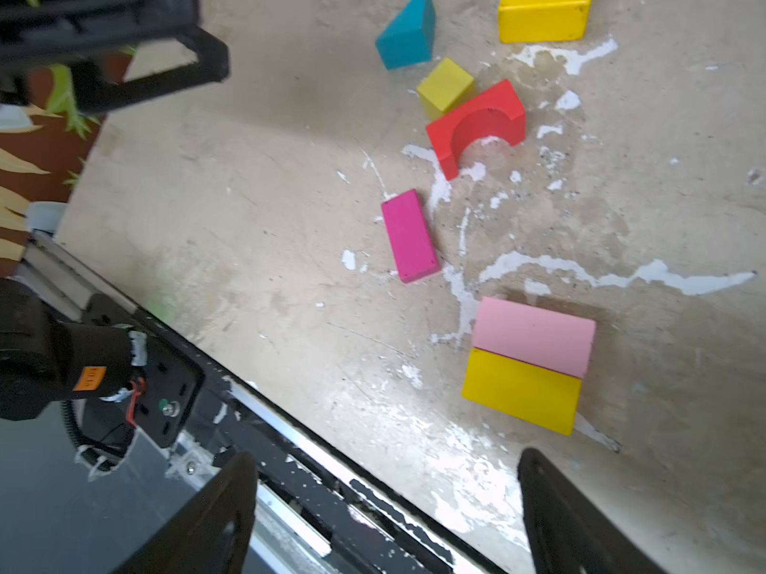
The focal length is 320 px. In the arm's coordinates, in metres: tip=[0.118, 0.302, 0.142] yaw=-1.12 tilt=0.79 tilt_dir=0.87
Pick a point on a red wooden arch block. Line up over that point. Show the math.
Red wooden arch block: at (492, 114)
Going straight down, the gripper lands at: (459, 414)
Error right in the image ≈ 0.038 m
Error up in the image ≈ 0.184 m
Image right, in the arm's axes = (cos(yaw), sin(yaw)) = (cos(-1.12), sin(-1.12)) = (0.436, -0.900)
Image up, in the arm's axes = (-sin(yaw), cos(yaw)) = (0.900, 0.436)
Move = error right · image right + error up · image up = 0.038 · (0.436, -0.900) + 0.184 · (0.900, 0.436) = (0.182, 0.046) m
Goal = tip + move = (0.118, 0.302) + (0.182, 0.046) = (0.300, 0.348) m
Length of the move = √(0.182² + 0.046²) = 0.188 m
Lined up before moving (within 0.02 m)? 0.188 ≥ 0.02, so no
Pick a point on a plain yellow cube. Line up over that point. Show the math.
Plain yellow cube: at (531, 20)
Going straight down, the gripper lands at: (459, 414)
Error right in the image ≈ 0.069 m
Error up in the image ≈ 0.250 m
Image right, in the arm's axes = (cos(yaw), sin(yaw)) = (cos(-1.12), sin(-1.12)) = (0.436, -0.900)
Image up, in the arm's axes = (-sin(yaw), cos(yaw)) = (0.900, 0.436)
Move = error right · image right + error up · image up = 0.069 · (0.436, -0.900) + 0.250 · (0.900, 0.436) = (0.255, 0.047) m
Goal = tip + move = (0.118, 0.302) + (0.255, 0.047) = (0.373, 0.349) m
Length of the move = √(0.255² + 0.047²) = 0.259 m
Lined up before moving (within 0.02 m)? 0.259 ≥ 0.02, so no
